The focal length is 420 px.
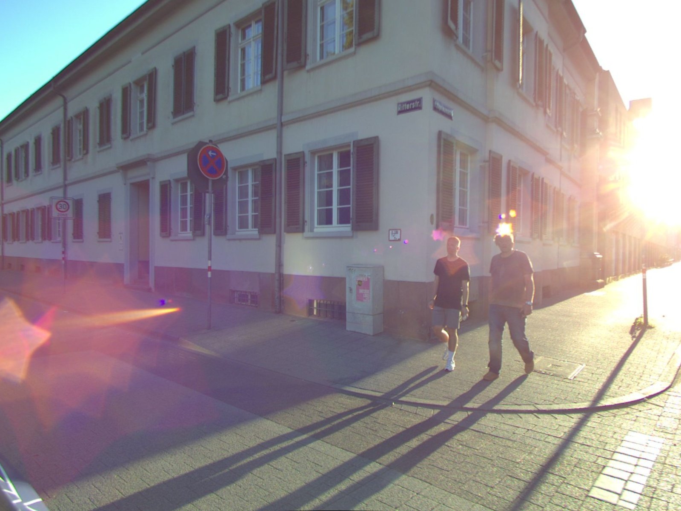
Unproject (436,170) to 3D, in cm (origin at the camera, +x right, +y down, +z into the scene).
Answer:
(157, -136, 702)

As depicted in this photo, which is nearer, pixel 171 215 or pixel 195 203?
pixel 195 203

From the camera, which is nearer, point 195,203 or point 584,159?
point 195,203

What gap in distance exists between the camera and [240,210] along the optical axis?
35.2ft

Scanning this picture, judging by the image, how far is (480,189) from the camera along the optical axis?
8.55 metres

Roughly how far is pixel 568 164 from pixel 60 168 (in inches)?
821

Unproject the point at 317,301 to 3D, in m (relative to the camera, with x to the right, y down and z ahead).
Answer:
(-0.49, 0.92, 8.76)

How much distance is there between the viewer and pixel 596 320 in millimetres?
9049

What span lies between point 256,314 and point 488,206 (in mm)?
5377

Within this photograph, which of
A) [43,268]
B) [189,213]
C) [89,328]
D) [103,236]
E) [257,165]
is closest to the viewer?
[89,328]

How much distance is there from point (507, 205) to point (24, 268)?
24.8 metres

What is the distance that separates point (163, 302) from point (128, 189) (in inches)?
209

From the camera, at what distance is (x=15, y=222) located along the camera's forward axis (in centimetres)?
2394

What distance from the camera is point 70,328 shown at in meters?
8.52

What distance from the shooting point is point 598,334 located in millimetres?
7694

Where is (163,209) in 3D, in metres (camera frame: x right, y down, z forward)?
(-5.26, -1.34, 12.52)

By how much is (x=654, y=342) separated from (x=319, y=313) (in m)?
5.94

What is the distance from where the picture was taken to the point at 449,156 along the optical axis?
23.9 feet

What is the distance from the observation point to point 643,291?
1541cm

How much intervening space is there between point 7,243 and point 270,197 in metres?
24.1

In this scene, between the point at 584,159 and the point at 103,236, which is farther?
the point at 584,159

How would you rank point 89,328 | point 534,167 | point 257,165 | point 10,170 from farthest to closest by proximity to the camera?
1. point 10,170
2. point 534,167
3. point 257,165
4. point 89,328

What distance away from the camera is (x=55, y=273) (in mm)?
19273
